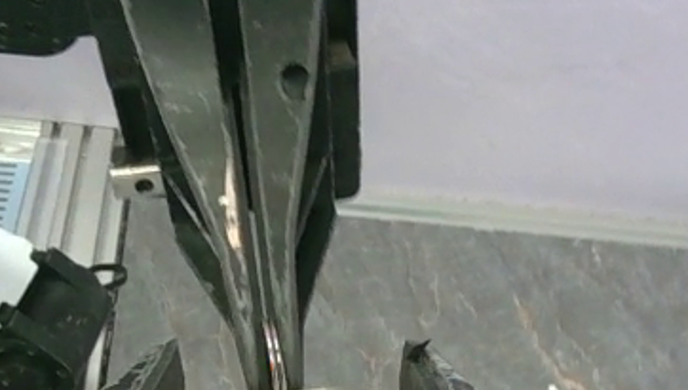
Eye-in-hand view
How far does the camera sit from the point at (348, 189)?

265 millimeters

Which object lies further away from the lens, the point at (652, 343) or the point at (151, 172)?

The point at (652, 343)

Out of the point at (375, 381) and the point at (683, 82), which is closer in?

The point at (375, 381)

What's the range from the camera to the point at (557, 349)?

746 millimeters

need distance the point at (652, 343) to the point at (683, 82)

253 millimeters

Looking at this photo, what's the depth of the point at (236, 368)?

660 millimeters

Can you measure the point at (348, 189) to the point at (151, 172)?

62 millimeters

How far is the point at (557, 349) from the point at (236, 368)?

294 millimeters

